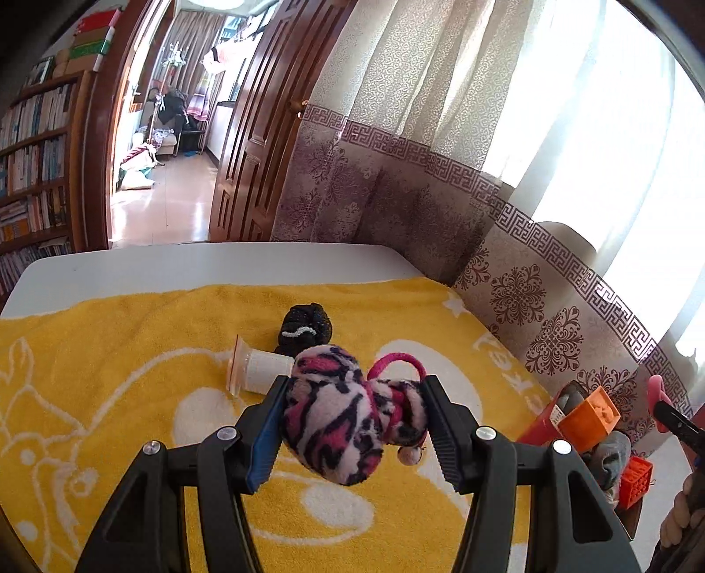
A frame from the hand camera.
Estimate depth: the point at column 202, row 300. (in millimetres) ~284mm
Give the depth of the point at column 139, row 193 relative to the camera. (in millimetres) ~1850mm
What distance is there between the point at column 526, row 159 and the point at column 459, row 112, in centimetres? ~15.7cm
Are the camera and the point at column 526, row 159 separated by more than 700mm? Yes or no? no
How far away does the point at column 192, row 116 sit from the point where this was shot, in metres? ~2.638m
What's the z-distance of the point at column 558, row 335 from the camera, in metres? ~0.371m
